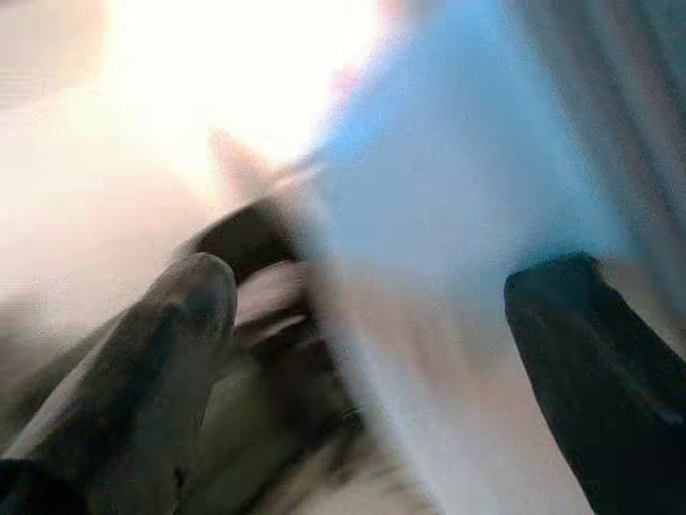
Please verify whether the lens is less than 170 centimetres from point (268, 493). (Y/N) Y
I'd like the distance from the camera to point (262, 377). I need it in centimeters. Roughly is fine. 80 centimetres
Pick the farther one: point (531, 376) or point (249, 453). point (249, 453)
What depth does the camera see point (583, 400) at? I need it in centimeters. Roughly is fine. 7 centimetres
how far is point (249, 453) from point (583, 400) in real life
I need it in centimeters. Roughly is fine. 84 centimetres
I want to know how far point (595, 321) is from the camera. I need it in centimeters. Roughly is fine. 7 centimetres
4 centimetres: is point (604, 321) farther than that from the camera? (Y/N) Y
